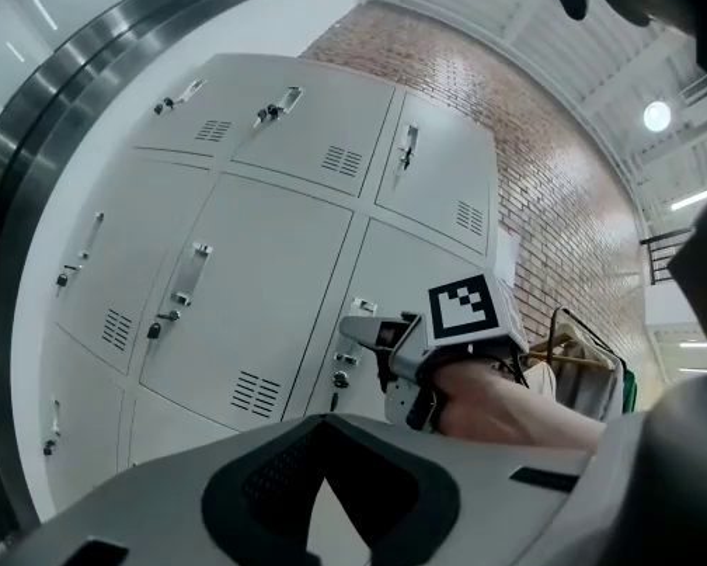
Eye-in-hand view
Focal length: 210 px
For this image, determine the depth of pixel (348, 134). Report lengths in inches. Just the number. 16.2
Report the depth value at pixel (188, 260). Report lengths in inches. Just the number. 11.5
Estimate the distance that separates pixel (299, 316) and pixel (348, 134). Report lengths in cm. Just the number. 39.1
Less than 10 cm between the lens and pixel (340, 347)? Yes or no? no
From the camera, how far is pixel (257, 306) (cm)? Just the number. 30.4
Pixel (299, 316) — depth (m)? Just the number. 0.316
